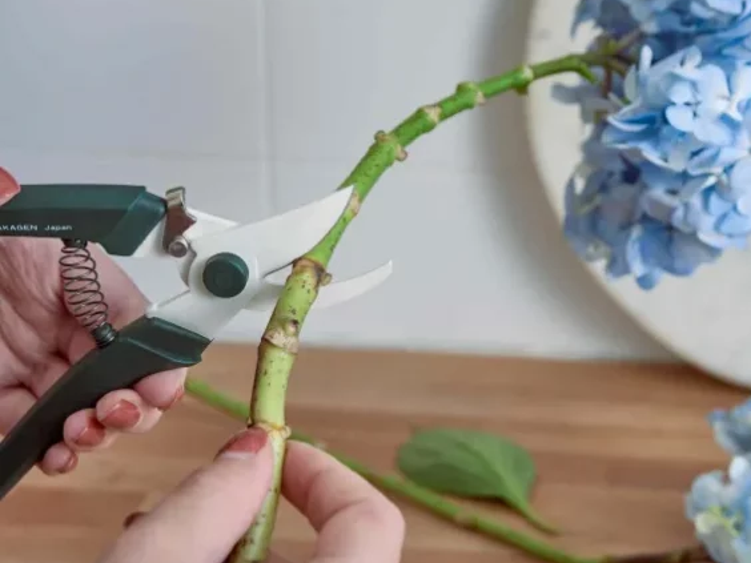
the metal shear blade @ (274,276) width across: 4 cm
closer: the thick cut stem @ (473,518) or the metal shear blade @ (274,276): the metal shear blade
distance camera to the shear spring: 49 cm
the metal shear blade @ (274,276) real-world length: 8 cm
